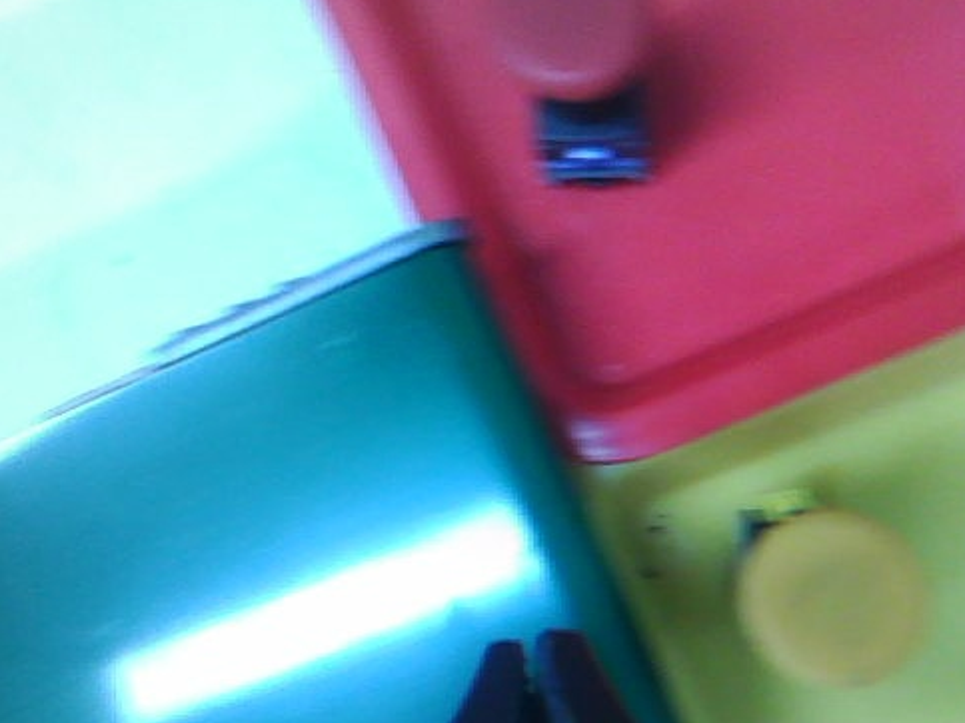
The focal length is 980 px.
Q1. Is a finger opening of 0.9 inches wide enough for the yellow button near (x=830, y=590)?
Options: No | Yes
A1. No

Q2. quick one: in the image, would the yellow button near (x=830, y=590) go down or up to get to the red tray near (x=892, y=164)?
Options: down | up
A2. up

